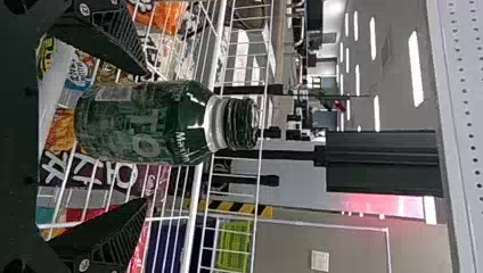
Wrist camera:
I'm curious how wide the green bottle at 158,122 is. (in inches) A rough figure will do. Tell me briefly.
The physical width of the green bottle at 158,122 comes out to 2 in.
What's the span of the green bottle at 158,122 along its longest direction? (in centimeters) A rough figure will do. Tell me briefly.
The true length of the green bottle at 158,122, not its pixel size, is 13 cm.
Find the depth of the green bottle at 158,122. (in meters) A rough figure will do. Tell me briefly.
The green bottle at 158,122 lies at roughly 0.16 m from the camera.
